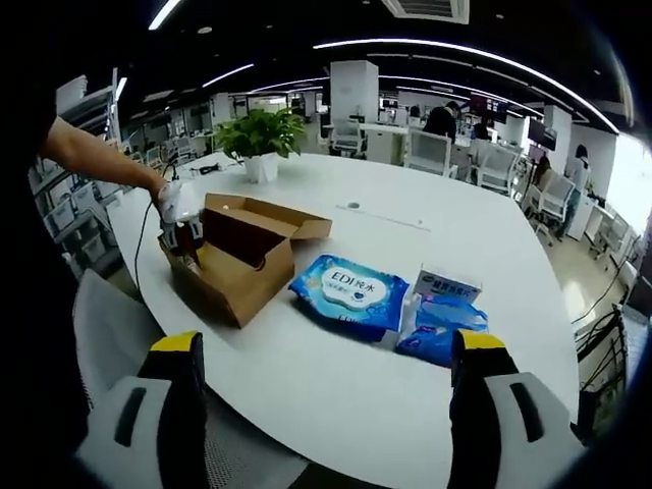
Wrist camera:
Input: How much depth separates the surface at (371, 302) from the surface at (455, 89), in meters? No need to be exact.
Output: ~3.95 m
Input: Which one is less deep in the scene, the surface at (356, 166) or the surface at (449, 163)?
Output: the surface at (356, 166)
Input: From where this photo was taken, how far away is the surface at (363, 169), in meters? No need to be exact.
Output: ~1.01 m
